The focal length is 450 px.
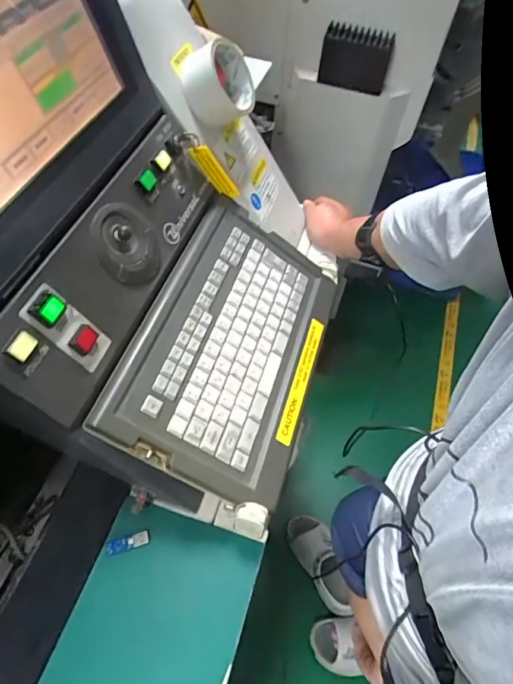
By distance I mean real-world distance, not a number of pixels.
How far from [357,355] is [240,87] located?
4.017 feet

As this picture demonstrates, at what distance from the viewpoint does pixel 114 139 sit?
45.3cm

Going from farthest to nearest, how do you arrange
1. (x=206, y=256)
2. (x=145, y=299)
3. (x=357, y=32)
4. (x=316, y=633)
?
(x=316, y=633), (x=357, y=32), (x=206, y=256), (x=145, y=299)

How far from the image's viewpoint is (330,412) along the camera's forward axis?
5.450 ft

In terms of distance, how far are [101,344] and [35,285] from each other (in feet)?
0.25

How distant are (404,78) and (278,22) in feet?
0.83

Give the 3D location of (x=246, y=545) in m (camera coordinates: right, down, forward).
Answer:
(-0.010, 0.218, 0.482)

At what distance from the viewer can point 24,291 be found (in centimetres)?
36.8

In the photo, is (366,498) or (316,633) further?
(316,633)

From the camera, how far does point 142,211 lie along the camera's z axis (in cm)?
47.8

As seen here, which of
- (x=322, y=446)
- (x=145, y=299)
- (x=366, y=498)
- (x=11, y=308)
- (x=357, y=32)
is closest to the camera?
(x=11, y=308)

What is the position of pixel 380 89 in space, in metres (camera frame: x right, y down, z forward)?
(0.237, -0.480, 0.858)

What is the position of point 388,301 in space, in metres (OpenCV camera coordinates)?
(0.478, -0.146, 1.638)

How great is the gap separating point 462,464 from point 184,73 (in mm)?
519

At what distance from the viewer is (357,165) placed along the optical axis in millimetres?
959

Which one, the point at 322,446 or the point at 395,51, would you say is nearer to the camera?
the point at 395,51

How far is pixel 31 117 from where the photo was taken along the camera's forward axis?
37.1 cm

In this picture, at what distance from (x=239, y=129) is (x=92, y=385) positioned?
42.5cm

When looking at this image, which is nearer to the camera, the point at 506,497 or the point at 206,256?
the point at 506,497

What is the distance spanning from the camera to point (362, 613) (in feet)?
3.77

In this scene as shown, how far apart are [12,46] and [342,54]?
2.156 feet

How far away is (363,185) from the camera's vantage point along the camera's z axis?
1022 millimetres

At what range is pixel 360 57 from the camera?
822mm
